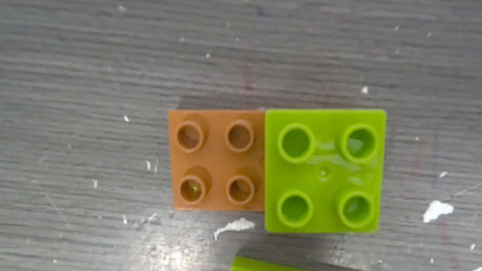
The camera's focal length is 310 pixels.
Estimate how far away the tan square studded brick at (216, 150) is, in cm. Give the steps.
Physical size: about 3.0 cm
Edges: (216, 110), (216, 210)
Size in pixels = 210 - 110 = 100 px
Distance from the camera = focal length * physical size / size in pixels = 310 * 3.0 / 100 = 9.3 cm
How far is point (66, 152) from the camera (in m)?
0.111
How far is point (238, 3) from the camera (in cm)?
10.0
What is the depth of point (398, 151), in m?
0.108
